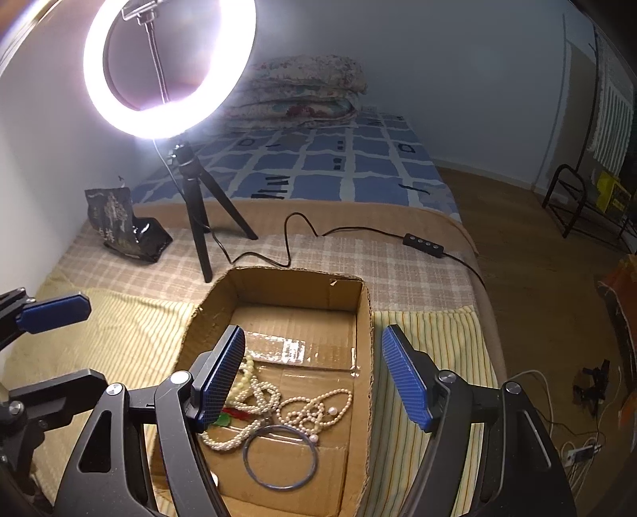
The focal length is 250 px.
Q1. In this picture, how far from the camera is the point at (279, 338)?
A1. 27.1 cm

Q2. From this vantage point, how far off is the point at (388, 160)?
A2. 66.6 cm

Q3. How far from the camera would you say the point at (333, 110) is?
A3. 83.8 cm

